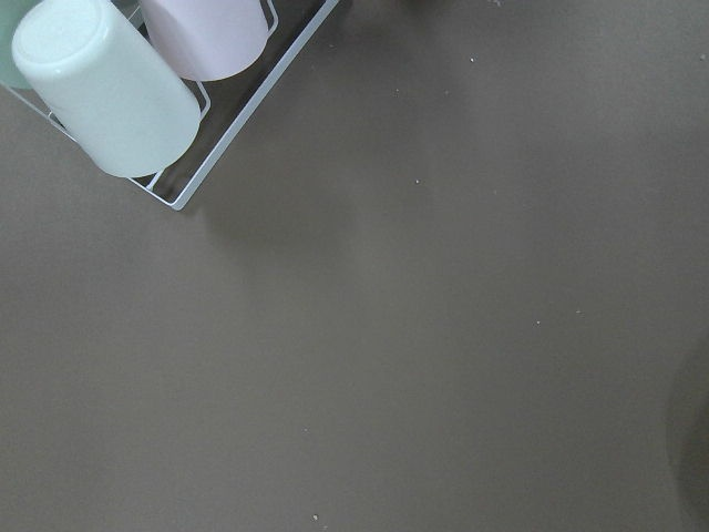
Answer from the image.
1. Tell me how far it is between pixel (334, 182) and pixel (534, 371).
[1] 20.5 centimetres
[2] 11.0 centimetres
[1]
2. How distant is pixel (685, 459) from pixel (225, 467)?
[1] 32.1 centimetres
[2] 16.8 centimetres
[1]
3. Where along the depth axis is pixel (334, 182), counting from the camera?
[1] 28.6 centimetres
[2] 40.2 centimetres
[2]
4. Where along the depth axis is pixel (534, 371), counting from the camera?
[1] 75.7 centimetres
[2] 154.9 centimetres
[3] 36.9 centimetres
[3]
